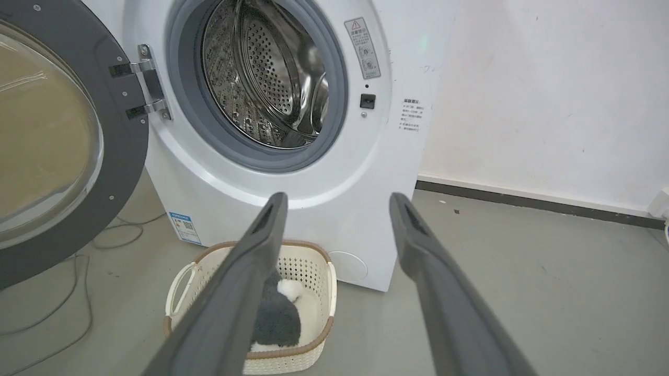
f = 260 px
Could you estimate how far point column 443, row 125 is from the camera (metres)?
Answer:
0.856
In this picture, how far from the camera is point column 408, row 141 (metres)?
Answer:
0.399
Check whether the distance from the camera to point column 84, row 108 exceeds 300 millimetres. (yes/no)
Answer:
yes
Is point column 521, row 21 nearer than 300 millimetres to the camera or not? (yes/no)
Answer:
no
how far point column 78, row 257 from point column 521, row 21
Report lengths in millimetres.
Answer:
1412
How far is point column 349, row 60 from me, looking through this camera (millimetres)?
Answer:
375
